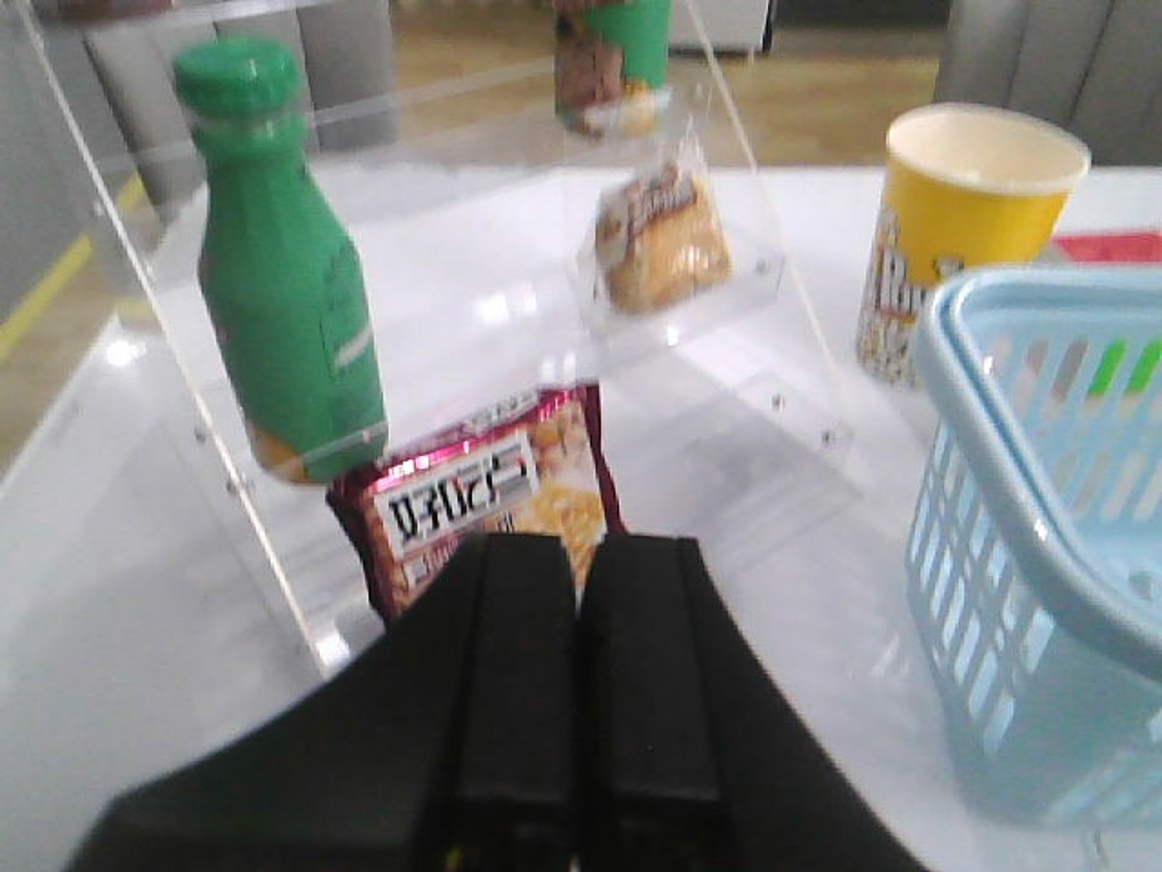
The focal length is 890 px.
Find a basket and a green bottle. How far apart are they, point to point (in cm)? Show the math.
Basket: at (1035, 544), depth ~ 30.2 cm
Green bottle: at (280, 277), depth ~ 35.5 cm
Offset across the image ~ 28.9 cm
Depth offset = 35.5 - 30.2 = 5.3 cm
Straight-line distance = sqrt(offset across the image**2 + depth offset**2) = sqrt(28.9**2 + 5.3**2) = 29.4 cm
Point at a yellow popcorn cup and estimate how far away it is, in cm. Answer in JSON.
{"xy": [957, 180], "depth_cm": 52.5}
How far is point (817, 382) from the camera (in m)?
0.659
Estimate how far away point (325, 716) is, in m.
0.074
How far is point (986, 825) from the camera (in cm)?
40.7
